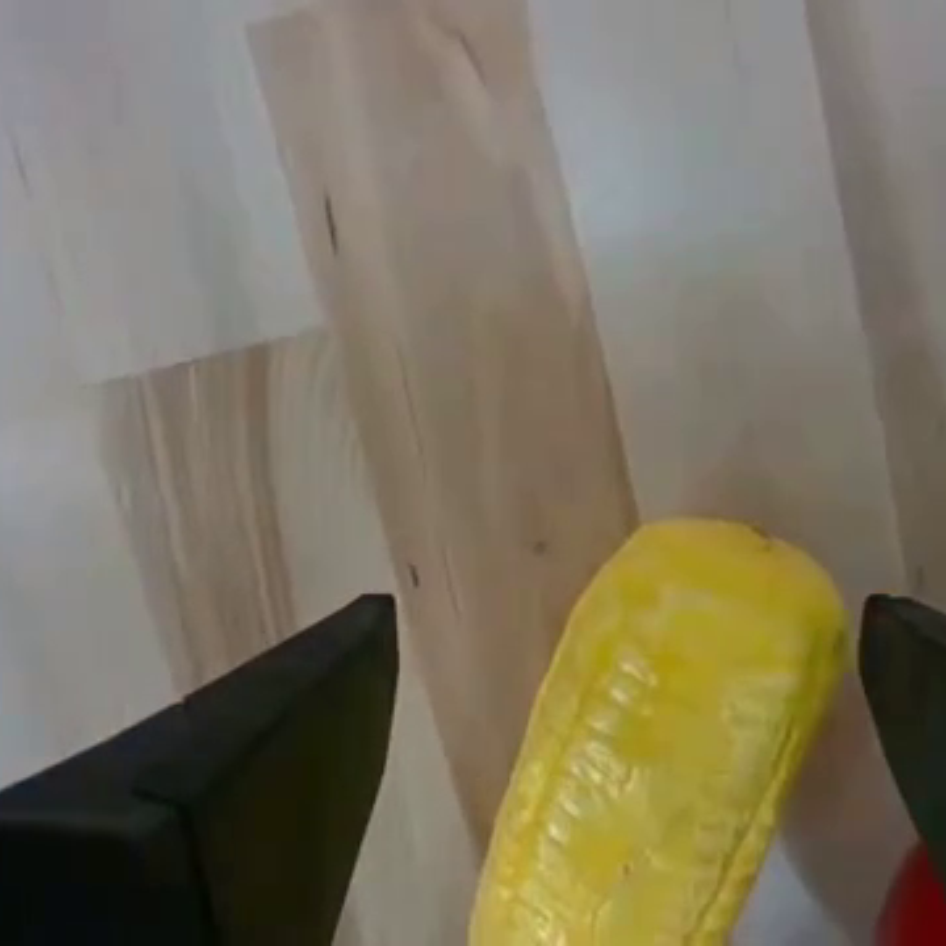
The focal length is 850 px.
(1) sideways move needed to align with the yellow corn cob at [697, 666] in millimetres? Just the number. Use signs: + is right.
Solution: 9
